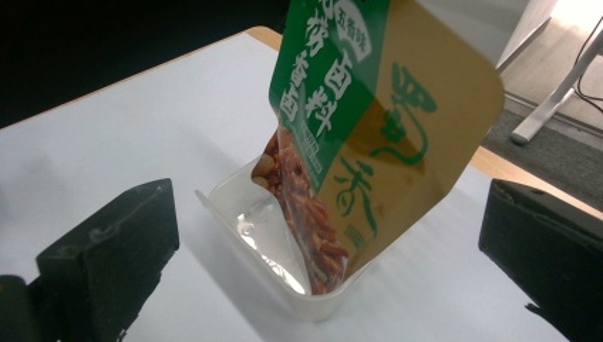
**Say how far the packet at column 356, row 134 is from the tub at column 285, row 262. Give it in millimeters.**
About 164 mm, straight-line.

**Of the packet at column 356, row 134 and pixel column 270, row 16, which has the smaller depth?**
The packet at column 356, row 134 is nearer the lens.

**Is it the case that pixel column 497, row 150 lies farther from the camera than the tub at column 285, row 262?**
Yes

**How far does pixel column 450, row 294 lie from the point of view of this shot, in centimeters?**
Approximately 26.2 cm.

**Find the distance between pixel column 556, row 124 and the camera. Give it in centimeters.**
Looks like 134.5 cm.

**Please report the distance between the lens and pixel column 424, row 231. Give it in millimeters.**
Estimated at 300 mm.

